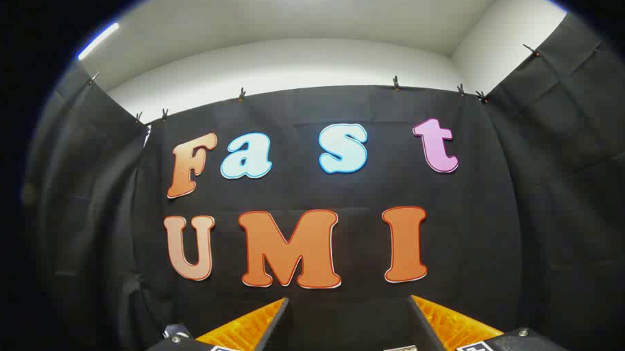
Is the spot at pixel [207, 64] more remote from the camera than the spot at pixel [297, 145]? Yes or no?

yes

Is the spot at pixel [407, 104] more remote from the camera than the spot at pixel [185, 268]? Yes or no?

yes

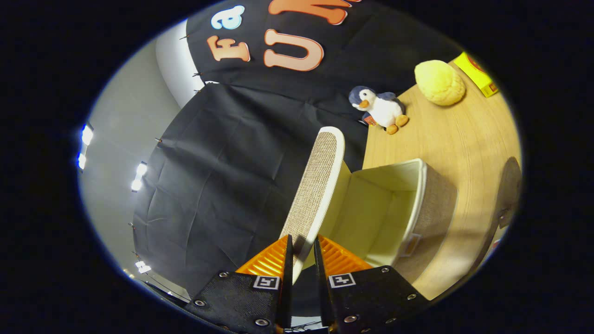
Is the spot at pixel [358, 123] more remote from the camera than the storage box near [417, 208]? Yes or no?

yes

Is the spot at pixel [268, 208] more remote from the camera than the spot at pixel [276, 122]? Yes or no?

no

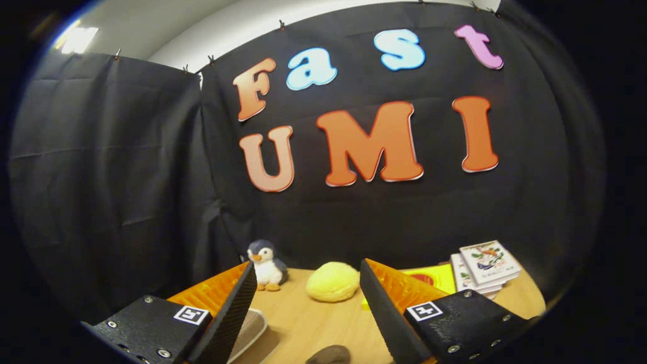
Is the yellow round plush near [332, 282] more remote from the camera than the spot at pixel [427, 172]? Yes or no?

no

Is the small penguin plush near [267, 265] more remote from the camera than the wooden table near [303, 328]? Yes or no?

yes

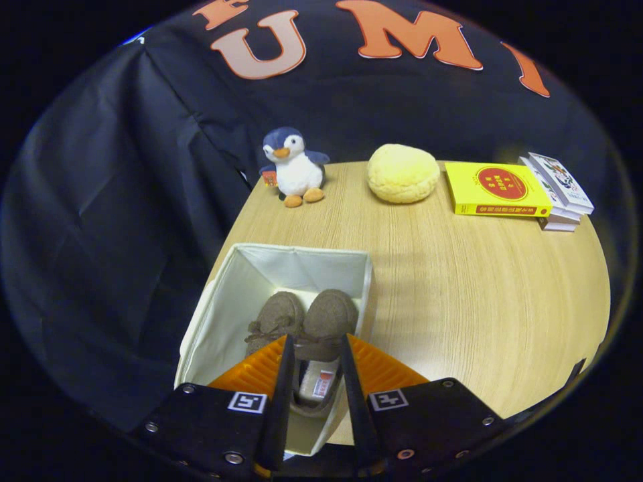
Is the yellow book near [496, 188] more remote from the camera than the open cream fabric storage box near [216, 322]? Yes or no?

yes

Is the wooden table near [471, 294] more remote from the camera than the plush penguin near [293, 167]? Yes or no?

no

